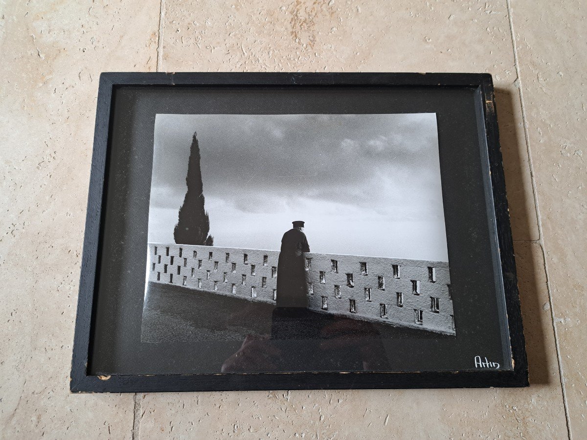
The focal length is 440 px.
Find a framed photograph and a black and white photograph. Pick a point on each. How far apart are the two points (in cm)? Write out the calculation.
Framed photograph: at (296, 235), depth ≈ 43.4 cm
Black and white photograph: at (296, 231), depth ≈ 43.5 cm
Difference in the image plane ≈ 0.5 cm
Depth difference = 43.5 - 43.4 = 0.1 cm
Straight-line distance = √(difference in the image plane² + depth difference²) = √(0.5² + 0.1²) = 0.5 cm
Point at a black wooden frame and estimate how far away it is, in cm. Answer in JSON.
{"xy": [291, 379], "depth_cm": 41.6}
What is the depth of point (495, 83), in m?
0.491
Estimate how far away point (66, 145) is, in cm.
47.3
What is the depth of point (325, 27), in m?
0.497
